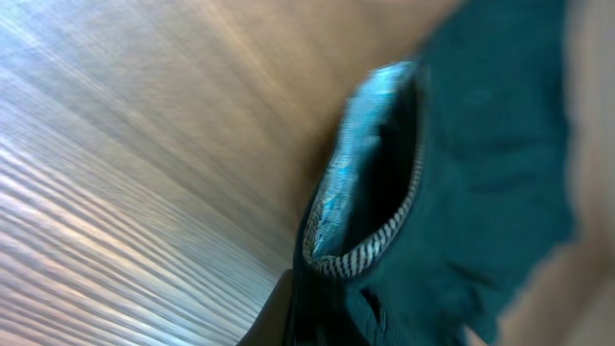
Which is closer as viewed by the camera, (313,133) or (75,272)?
(75,272)

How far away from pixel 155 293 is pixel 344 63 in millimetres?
216

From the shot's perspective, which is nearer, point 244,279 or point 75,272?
point 75,272

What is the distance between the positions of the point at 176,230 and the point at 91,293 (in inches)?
2.47

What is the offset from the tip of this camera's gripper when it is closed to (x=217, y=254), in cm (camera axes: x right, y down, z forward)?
(-6.6, 2.6, 13.6)

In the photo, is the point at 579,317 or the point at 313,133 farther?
the point at 579,317

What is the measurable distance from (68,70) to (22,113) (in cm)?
3.1

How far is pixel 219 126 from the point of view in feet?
0.675

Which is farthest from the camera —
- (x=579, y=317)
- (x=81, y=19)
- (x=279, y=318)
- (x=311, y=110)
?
(x=579, y=317)

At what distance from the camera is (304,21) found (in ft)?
0.702

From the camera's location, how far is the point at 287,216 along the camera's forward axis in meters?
0.252

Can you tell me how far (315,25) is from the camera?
0.718 feet

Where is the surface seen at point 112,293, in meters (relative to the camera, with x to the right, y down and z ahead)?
(-0.128, 0.078, 0.202)

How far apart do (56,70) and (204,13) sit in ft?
0.273

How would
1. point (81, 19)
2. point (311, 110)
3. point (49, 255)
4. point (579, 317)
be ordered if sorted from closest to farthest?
point (81, 19), point (49, 255), point (311, 110), point (579, 317)

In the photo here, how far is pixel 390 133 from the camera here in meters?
0.351

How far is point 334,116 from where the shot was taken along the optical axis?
0.248 meters

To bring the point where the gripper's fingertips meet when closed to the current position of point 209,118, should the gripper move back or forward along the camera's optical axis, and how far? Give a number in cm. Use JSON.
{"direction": "forward", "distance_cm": 10.6}

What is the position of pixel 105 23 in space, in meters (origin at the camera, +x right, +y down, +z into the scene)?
(-0.106, -0.079, 0.162)

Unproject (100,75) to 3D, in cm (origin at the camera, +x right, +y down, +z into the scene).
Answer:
(-11.2, -5.3, 16.7)

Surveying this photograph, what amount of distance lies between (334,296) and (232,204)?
164 millimetres

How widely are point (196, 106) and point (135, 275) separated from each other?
119 mm

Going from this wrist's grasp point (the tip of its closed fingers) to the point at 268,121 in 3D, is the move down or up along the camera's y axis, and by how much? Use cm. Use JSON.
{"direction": "up", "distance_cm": 7.1}

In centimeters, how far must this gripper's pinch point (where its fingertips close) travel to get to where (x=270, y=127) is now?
14.7

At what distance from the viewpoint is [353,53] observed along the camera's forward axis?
240 millimetres

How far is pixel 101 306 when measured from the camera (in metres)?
0.200

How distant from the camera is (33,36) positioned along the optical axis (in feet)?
0.491
